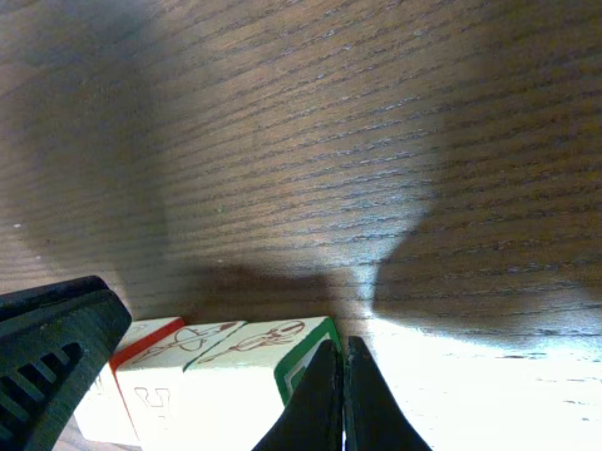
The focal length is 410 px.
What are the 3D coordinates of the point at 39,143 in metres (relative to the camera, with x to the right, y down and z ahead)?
(-0.101, -0.032, 0.166)

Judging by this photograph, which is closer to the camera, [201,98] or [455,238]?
[455,238]

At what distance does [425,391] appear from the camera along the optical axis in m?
0.10

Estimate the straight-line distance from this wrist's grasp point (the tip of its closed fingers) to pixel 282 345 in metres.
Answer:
0.01

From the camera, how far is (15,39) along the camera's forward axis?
0.16 m

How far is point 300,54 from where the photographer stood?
0.330 feet

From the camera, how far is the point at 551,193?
0.260ft

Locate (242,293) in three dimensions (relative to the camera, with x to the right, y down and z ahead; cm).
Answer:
(-1.8, 2.1, 12.9)

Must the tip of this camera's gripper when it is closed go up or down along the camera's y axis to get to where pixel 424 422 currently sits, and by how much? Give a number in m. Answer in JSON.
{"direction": "down", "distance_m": 0.019}

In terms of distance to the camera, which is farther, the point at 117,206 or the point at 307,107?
the point at 117,206

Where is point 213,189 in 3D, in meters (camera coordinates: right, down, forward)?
(-0.026, -0.011, 0.126)

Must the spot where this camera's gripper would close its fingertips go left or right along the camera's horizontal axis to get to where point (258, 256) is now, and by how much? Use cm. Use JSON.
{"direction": "left", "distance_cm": 2.0}

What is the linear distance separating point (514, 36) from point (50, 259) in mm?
189

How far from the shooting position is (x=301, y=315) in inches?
4.70

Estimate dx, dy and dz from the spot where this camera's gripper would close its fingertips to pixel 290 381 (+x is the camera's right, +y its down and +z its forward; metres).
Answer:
(-0.010, 0.001, -0.001)

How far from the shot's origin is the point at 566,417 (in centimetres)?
8.8

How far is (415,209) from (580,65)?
1.70 inches

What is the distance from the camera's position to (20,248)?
0.633ft

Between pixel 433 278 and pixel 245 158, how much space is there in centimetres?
6.1

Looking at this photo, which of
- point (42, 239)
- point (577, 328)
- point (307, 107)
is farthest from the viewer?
point (42, 239)

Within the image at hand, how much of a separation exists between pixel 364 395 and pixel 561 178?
57mm

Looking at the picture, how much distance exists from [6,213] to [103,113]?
0.283 feet

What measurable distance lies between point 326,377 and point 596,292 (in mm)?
58

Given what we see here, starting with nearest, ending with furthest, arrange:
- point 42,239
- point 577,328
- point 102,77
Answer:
point 577,328, point 102,77, point 42,239

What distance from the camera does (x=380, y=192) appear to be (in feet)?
0.32

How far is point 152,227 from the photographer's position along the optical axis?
14.4cm
